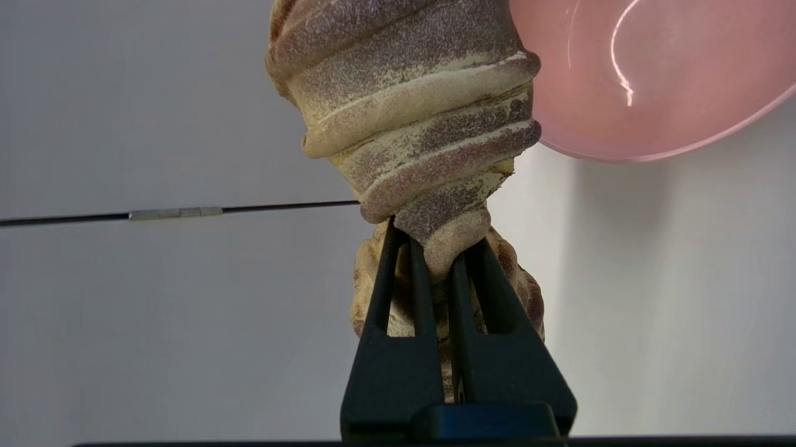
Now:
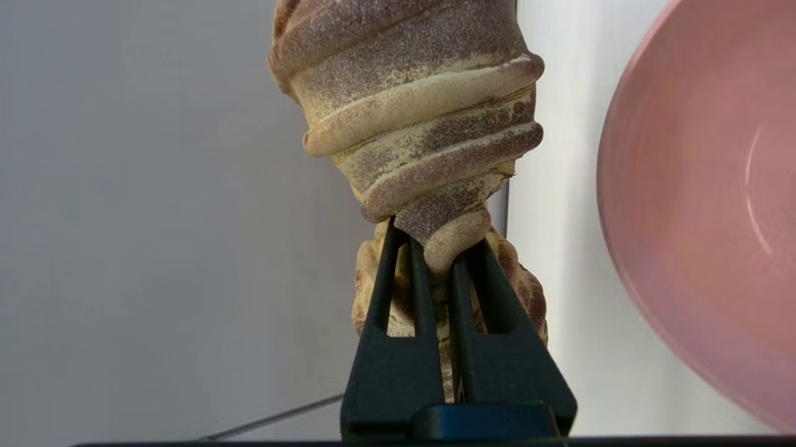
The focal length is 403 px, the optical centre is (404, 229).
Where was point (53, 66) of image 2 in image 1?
out of view
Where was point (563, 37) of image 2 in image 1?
out of view
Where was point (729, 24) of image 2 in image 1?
out of view
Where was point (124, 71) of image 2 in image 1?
out of view
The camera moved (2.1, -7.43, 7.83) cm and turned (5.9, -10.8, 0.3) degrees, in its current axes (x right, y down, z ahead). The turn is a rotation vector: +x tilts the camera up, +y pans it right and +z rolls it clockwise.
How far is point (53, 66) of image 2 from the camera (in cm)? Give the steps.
Same point in image 1: out of view, so can't triangulate
Depth: about 29.3 cm
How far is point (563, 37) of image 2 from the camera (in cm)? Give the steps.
Same point in image 1: out of view, so can't triangulate
Depth: about 23.2 cm
